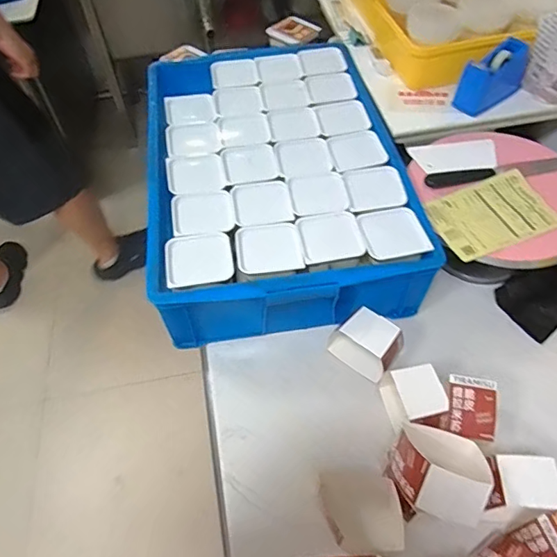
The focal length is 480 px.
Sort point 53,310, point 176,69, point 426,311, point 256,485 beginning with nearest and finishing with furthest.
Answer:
1. point 256,485
2. point 426,311
3. point 176,69
4. point 53,310

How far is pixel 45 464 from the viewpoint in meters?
1.588

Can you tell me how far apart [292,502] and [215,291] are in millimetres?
306

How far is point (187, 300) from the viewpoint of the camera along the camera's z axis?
0.679 metres

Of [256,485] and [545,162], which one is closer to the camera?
[256,485]

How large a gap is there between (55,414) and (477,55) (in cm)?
161.6

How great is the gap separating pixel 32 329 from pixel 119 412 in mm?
573

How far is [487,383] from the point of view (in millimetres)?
648

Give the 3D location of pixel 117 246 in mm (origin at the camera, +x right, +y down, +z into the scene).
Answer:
(-624, -125, 1866)

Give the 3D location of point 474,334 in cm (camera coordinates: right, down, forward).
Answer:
(32.8, 9.4, 80.9)

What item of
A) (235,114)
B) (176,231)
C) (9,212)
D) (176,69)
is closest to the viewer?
(176,231)

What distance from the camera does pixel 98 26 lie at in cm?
203.3

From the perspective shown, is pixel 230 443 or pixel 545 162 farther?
pixel 545 162

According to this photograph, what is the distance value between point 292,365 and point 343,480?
0.185 m

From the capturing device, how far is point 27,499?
1.550 meters

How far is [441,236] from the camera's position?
73.7 cm

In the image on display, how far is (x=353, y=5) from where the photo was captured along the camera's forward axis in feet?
3.845

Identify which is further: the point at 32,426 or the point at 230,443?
the point at 32,426

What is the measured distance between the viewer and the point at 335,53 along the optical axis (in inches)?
40.51

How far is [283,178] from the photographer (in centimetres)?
81.3

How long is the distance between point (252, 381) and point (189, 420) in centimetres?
84.5

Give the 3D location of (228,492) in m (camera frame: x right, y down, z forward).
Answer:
(-0.068, 0.291, 0.655)

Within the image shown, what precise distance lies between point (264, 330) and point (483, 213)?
15.51 inches
